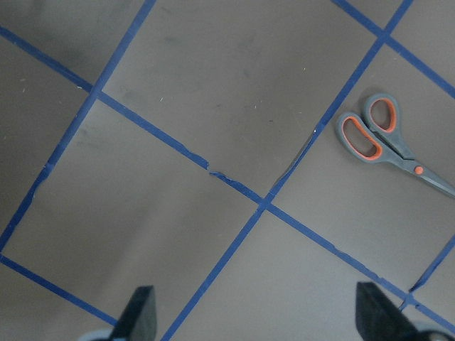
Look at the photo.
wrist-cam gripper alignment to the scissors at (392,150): right 18.6 centimetres and up 5.7 centimetres
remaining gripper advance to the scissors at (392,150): 25.2 centimetres
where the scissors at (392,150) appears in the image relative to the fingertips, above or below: above
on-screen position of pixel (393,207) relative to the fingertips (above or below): above
